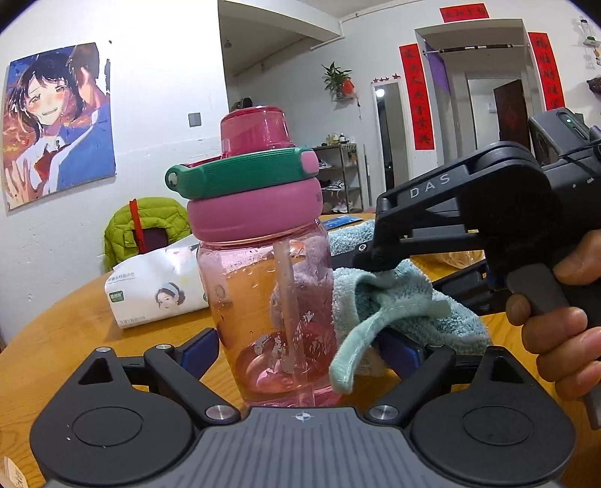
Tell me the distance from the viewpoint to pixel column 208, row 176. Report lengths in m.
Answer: about 0.097 m
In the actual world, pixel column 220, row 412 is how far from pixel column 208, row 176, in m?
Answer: about 0.080 m
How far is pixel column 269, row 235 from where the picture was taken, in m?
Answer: about 0.106 m
